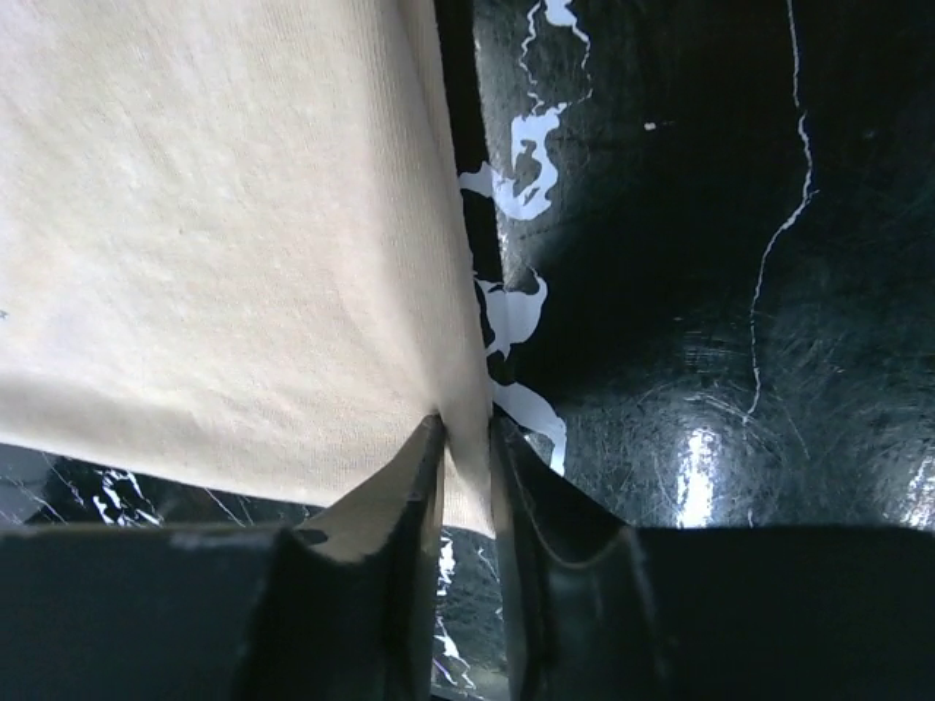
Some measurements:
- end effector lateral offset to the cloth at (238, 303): Left 5.7 cm.
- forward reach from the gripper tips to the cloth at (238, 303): 2.2 cm.
